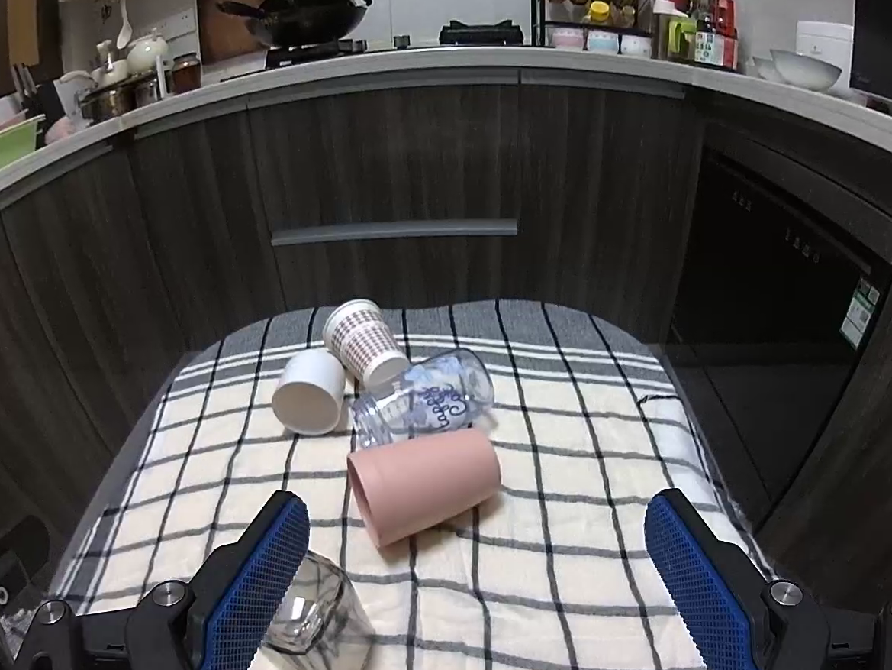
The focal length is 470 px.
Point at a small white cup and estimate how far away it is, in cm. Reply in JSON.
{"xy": [310, 389], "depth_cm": 41.7}
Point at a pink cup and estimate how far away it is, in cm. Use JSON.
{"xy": [412, 485], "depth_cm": 32.6}
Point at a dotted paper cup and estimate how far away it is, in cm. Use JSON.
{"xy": [356, 334], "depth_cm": 48.5}
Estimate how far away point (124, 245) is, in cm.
93.9
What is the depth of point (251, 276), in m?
1.12
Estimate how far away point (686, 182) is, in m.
0.95
